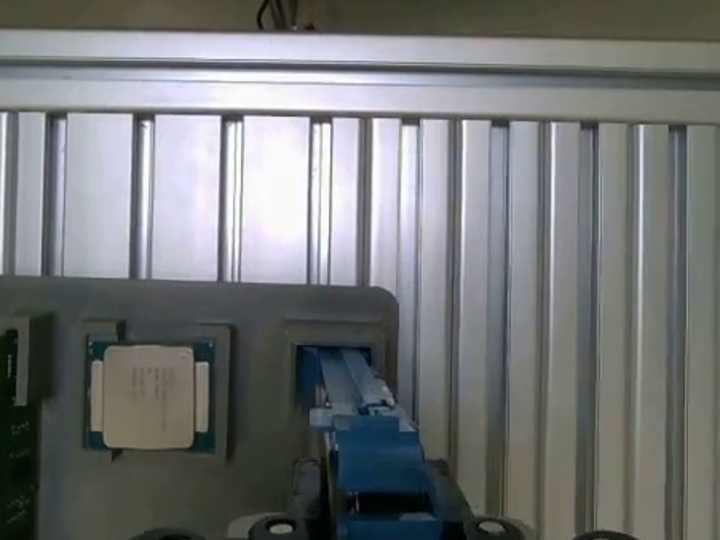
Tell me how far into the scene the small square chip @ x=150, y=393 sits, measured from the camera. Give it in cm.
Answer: approximately 25.1 cm
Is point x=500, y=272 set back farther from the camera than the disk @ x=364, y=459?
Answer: yes
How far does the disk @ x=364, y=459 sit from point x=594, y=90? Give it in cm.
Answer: approximately 22.7 cm
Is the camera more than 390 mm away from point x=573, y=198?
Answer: no
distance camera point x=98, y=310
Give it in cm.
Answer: approximately 26.4 cm
